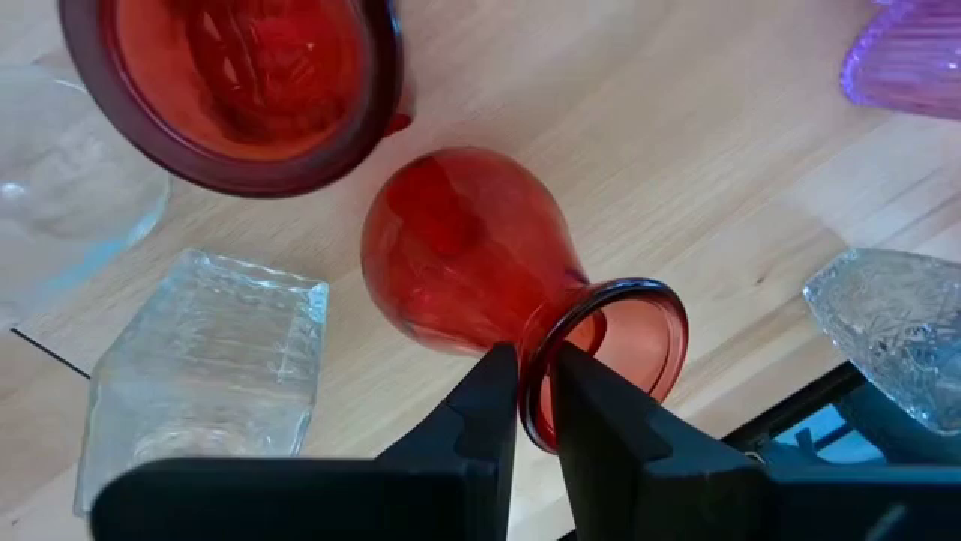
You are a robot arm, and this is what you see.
Query: Is the robot hand farther right than the ribbed pink vase at <903, 65>? Format: JSON
Result: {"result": false}
Query: is the red vase at <478, 284> left or right of the ribbed pink vase at <903, 65> in this picture? Format: JSON
Result: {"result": "left"}
Query: Is the red vase at <478, 284> farther from the camera than the ribbed pink vase at <903, 65>? Answer farther if so, closer if not. Format: JSON
Result: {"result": "closer"}
Query: Image-space vertical direction of the red vase at <478, 284> relative to the ribbed pink vase at <903, 65>: up or down? Format: JSON
Result: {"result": "down"}
